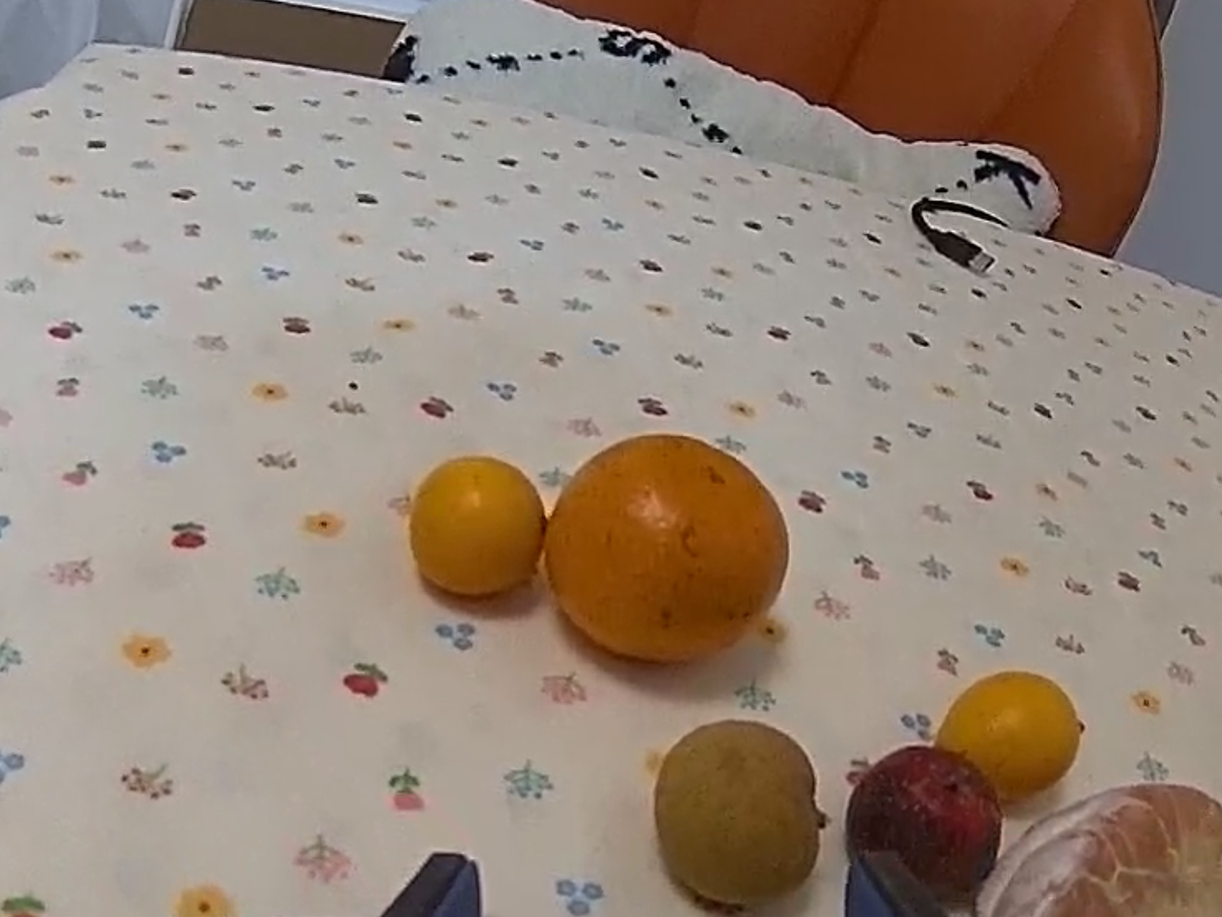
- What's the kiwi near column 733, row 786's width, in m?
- The kiwi near column 733, row 786: about 0.024 meters.
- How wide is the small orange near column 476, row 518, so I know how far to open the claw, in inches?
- About 1.0 inches across.
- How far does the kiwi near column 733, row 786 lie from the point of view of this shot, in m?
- Maybe 0.179 meters.
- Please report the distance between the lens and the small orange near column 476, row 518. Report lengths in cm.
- About 21.6 centimeters.
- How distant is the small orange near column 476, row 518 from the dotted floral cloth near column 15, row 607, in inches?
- It's about 3.3 inches.
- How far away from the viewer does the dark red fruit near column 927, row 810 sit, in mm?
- Roughly 193 millimeters from the viewpoint.
